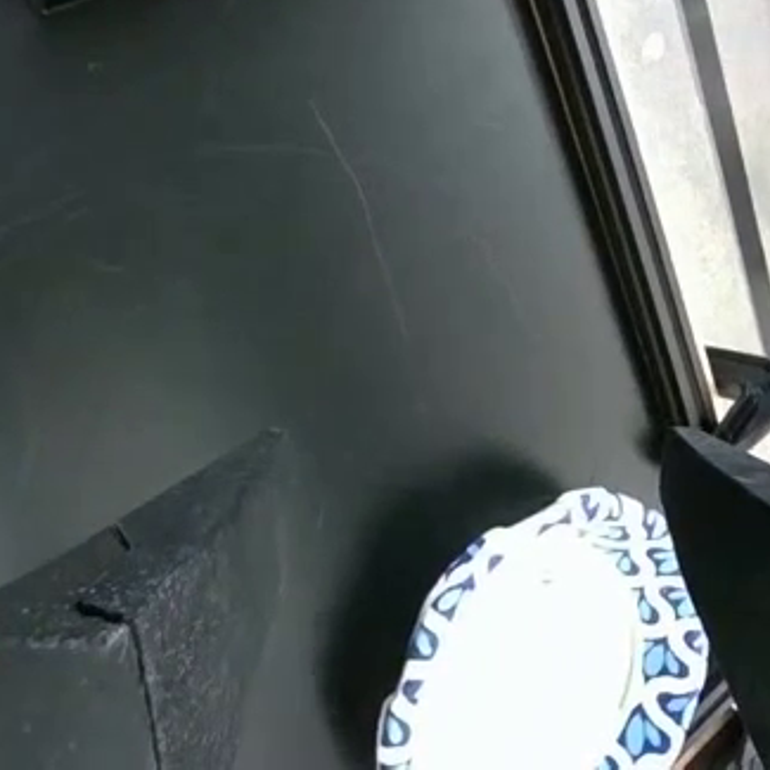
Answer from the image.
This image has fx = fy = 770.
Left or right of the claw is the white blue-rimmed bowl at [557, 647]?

right

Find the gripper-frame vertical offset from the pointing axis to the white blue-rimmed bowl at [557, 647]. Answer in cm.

23.3 down

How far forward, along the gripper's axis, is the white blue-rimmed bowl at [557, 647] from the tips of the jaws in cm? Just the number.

22.0

